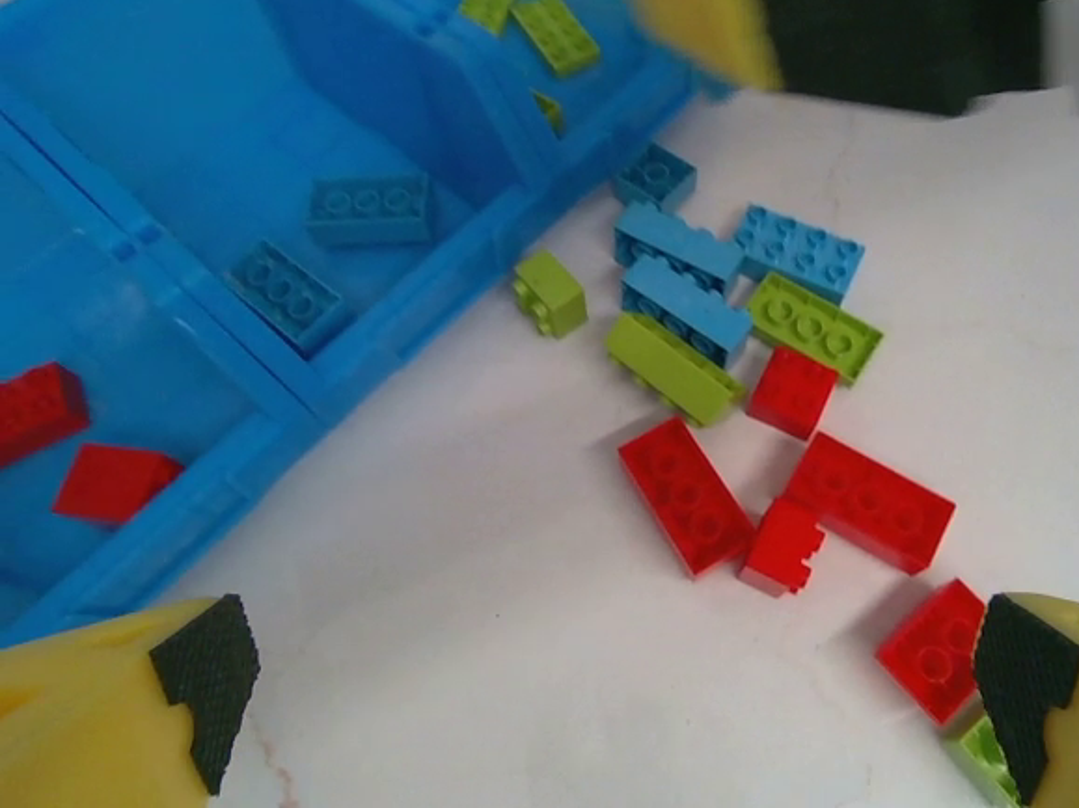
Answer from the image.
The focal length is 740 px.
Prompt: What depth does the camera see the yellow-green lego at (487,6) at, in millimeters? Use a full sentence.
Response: The camera sees the yellow-green lego at (487,6) at a depth of 468 millimeters.

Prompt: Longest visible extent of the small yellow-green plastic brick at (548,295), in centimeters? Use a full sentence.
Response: Lengthwise, the small yellow-green plastic brick at (548,295) comes in at around 4.0 centimeters.

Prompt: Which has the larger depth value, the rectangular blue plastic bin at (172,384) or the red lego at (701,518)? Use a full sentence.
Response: Seen from the camera, of the rectangular blue plastic bin at (172,384) and the red lego at (701,518) the further one is the rectangular blue plastic bin.

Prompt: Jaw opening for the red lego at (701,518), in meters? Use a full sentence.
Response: A gripper closing on the red lego at (701,518) needs an opening of about 0.032 meters.

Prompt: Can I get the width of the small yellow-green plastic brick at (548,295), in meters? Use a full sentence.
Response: The real-world width of the small yellow-green plastic brick at (548,295) is close to 0.028 meters.

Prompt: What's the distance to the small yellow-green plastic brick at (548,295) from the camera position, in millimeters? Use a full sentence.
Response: In camera coordinates, the small yellow-green plastic brick at (548,295) has a depth of 348 millimeters.

